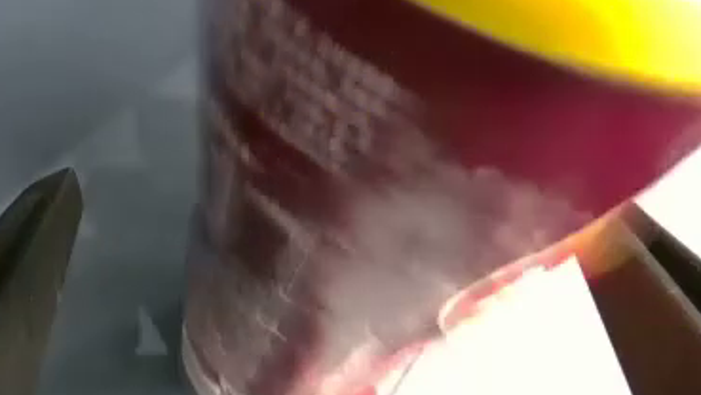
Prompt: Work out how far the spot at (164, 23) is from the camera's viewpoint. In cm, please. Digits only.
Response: 28.8

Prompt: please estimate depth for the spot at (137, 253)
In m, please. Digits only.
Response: 0.232

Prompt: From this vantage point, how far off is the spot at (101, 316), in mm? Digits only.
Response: 217

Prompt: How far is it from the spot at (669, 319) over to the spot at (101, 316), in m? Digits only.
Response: 0.184

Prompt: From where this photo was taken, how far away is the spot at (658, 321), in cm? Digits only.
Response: 10.2

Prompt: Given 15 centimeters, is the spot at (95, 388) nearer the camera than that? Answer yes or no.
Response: No.

